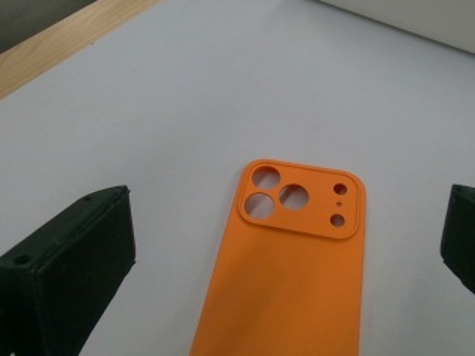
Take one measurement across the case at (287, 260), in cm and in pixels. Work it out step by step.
Actual size ≈ 7.4 cm
Edges: (218, 256), (362, 265)
Size in pixels = √((362 − 218)² + (265 − 256)²) = 144 px
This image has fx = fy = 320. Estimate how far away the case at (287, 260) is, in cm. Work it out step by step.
Distance from the camera = focal length × actual size / size in pixels = 320 × 7.4 / 144 = 16.4 cm
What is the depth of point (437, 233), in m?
0.184
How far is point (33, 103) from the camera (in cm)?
25.6
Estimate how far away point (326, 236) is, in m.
0.172
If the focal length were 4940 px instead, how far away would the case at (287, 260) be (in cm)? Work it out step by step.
Distance from the camera = focal length × actual size / size in pixels = 4940 × 7.4 / 144 = 253.9 cm
